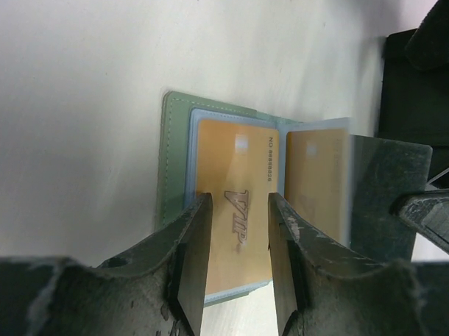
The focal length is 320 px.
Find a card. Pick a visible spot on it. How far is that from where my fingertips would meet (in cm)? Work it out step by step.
Where the fingertips would meet: pixel (238, 200), depth ≈ 14.9 cm
Card: pixel (238, 146), depth ≈ 16.7 cm
Forward = object depth - fingertip depth = 16.7 - 14.9 = 1.8 cm
Right of the fingertips ≈ 0.0 cm
Down from the fingertips ≈ -2.6 cm
Distance = sqrt(forward^2 + right^2 + down^2) = sqrt(1.8^2 + 0.0^2 + (-2.6)^2) = 3.2 cm
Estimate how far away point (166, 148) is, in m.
0.14
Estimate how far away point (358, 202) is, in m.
0.16
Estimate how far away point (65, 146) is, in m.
0.11
